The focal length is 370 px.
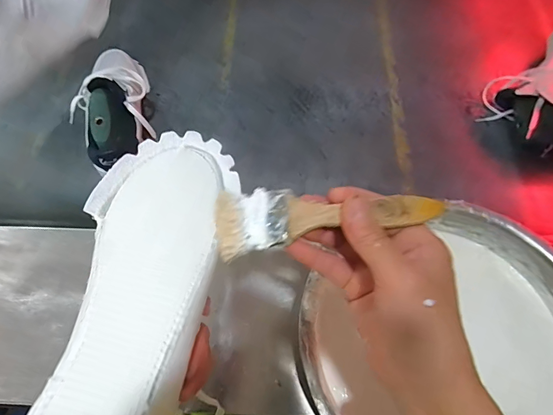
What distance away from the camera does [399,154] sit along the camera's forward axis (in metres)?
0.652

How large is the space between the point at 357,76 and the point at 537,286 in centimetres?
46.6

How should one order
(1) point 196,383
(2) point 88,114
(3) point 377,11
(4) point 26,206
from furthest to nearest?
(3) point 377,11 → (4) point 26,206 → (2) point 88,114 → (1) point 196,383

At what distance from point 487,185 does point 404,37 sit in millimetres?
362

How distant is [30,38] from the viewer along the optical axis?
21.83 inches

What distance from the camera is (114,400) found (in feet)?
0.712

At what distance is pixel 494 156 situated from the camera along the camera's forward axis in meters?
0.651

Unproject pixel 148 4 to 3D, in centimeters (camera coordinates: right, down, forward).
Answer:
(-28.7, -45.6, 81.8)

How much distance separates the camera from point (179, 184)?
0.302 m

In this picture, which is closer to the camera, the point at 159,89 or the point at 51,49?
the point at 51,49

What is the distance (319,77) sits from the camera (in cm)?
71.6

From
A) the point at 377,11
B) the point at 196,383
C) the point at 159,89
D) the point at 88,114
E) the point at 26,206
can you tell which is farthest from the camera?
the point at 377,11

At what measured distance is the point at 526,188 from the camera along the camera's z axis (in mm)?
634

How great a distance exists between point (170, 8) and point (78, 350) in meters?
0.814

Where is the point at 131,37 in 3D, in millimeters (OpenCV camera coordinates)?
(-307, -359, 768)

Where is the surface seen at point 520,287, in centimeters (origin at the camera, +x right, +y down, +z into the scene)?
(31.0, 10.2, 47.9)

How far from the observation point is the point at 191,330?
0.254 meters

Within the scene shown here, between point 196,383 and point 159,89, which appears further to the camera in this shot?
point 159,89

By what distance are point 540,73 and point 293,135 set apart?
0.436 metres

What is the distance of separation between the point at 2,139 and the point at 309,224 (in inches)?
27.00

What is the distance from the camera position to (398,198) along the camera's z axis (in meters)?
0.238

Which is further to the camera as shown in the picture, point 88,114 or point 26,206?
point 26,206

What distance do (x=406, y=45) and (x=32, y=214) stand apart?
79.2 cm
